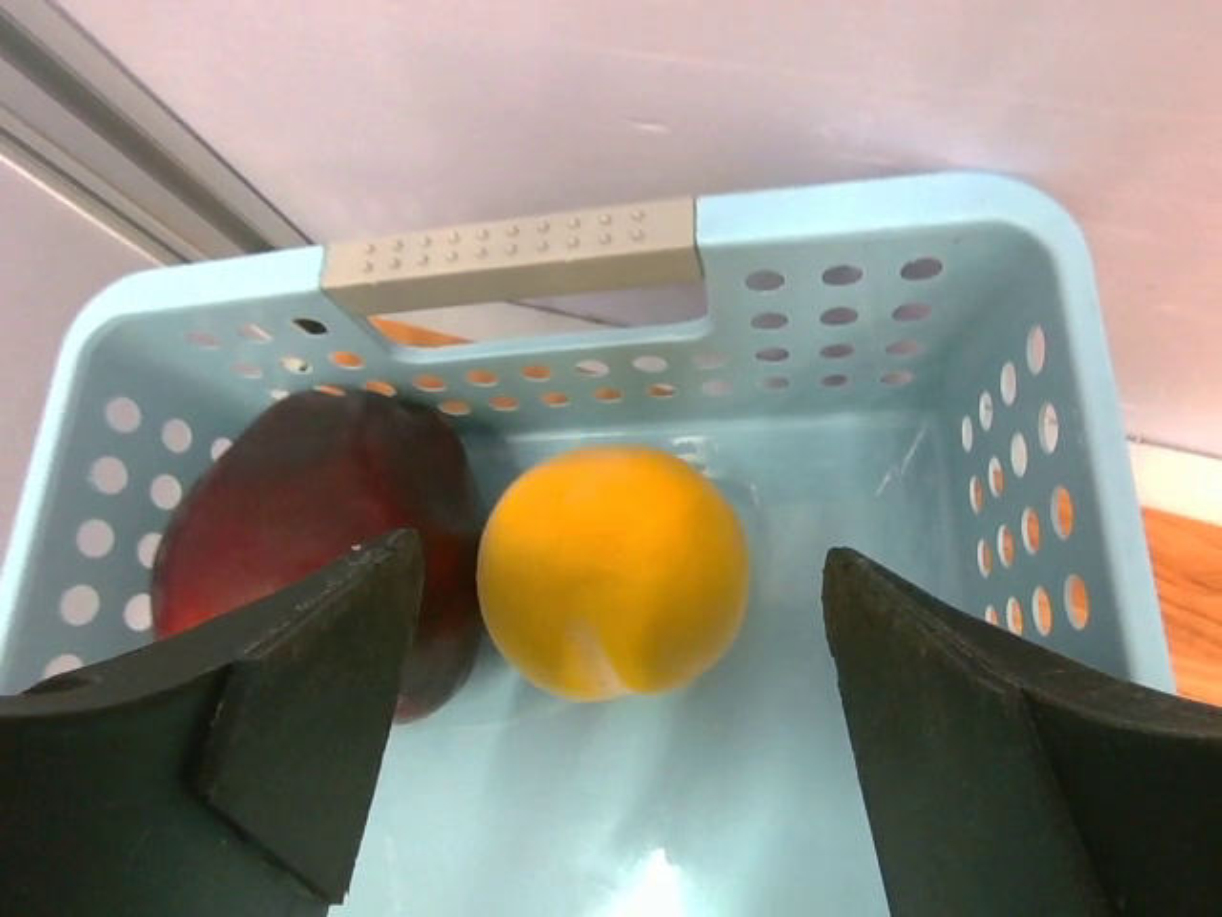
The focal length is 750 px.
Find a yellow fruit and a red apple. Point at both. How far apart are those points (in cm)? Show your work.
Yellow fruit: at (613, 553), depth ≈ 15.1 cm
Red apple: at (329, 472), depth ≈ 16.3 cm
Offset across the image ≈ 6.4 cm
Depth offset = 16.3 − 15.1 = 1.2 cm
Straight-line distance = √(offset across the image² + depth offset²) = √(6.4² + 1.2²) = 6.5 cm
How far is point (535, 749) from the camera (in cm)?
20.1
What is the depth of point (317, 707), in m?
0.10
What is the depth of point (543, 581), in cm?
15.3
